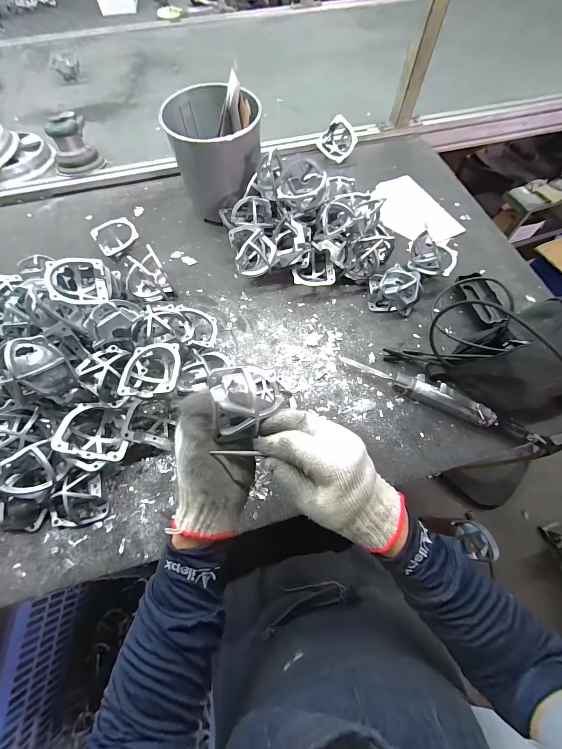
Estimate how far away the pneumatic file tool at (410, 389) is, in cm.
47.3
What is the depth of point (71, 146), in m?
0.657
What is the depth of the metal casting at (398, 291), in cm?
54.2
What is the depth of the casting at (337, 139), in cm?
72.4
